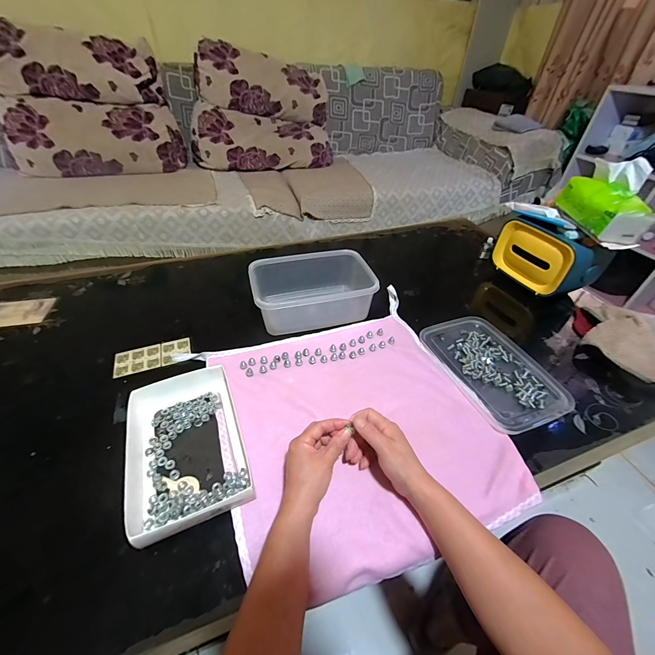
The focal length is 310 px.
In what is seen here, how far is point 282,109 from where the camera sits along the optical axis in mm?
1527

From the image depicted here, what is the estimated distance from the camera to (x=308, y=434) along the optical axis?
38.6 cm

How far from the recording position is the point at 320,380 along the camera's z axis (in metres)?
0.52

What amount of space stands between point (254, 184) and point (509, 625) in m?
1.50

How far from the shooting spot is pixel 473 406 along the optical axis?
49.1 cm

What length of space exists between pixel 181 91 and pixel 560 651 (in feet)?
6.89

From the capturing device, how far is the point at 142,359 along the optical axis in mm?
547

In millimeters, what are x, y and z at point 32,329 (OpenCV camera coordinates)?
(-561, 3, 585)

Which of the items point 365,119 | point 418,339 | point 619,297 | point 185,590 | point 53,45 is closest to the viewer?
point 185,590

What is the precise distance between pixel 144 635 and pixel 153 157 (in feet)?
5.27

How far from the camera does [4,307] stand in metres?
0.61

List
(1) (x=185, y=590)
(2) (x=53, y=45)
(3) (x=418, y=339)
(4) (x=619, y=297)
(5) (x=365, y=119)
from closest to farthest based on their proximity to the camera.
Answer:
1. (1) (x=185, y=590)
2. (3) (x=418, y=339)
3. (2) (x=53, y=45)
4. (4) (x=619, y=297)
5. (5) (x=365, y=119)

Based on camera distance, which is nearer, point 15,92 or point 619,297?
point 15,92

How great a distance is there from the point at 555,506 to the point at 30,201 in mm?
1903

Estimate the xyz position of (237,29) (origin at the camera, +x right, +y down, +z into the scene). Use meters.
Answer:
(-0.472, -1.559, 1.607)

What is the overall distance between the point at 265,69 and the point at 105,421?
1665 millimetres

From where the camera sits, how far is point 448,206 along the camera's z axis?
5.181 ft

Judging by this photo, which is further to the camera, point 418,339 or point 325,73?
point 325,73

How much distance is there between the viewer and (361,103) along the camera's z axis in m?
1.84

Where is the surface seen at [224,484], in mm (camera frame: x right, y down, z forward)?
(-132, 200, 392)

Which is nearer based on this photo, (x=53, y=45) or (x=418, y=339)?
(x=418, y=339)

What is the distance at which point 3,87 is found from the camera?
1.14 meters

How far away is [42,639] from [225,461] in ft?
0.70
